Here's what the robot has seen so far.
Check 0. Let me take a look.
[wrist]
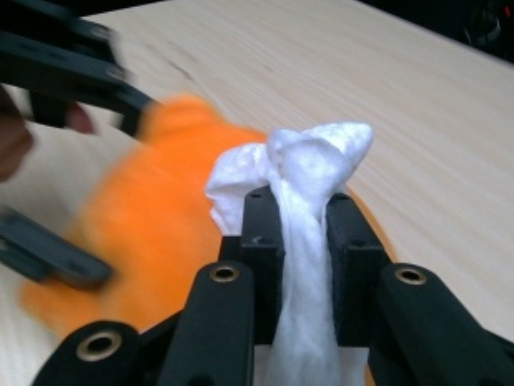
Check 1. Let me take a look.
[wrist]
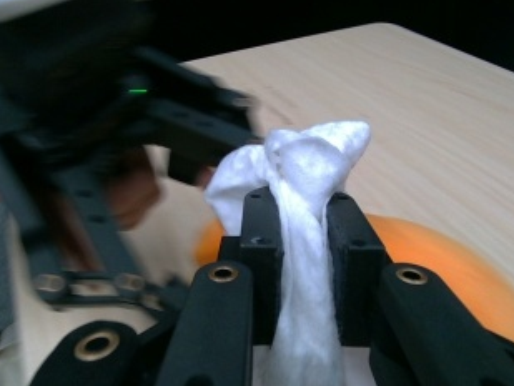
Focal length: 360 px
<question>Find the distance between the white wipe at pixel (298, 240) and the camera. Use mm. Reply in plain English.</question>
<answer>The distance between the camera and the white wipe at pixel (298, 240) comes out to 85 millimeters.</answer>
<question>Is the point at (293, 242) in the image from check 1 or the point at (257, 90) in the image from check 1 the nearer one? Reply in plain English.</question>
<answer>Of the point at (257, 90) in the image from check 1 and the point at (293, 242) in the image from check 1, the one nearer the lens is the point at (293, 242) in the image from check 1.</answer>
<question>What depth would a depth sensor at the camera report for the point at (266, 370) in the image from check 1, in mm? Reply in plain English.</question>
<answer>The scene depth at the point at (266, 370) in the image from check 1 is 72 millimeters.</answer>
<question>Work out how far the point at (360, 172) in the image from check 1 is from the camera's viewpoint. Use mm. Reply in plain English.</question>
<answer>By my estimate, the point at (360, 172) in the image from check 1 is 318 millimeters from the camera.</answer>
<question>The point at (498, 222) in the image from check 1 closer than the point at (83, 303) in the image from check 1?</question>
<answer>No</answer>
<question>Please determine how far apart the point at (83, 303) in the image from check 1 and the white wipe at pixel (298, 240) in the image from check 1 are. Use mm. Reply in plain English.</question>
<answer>The distance from the point at (83, 303) in the image from check 1 to the white wipe at pixel (298, 240) in the image from check 1 is 73 millimeters.</answer>
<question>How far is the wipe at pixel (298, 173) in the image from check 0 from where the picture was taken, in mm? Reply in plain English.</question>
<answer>Relative to the camera, the wipe at pixel (298, 173) in the image from check 0 sits at a depth of 97 millimeters.</answer>
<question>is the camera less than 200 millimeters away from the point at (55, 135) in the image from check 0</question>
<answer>No</answer>
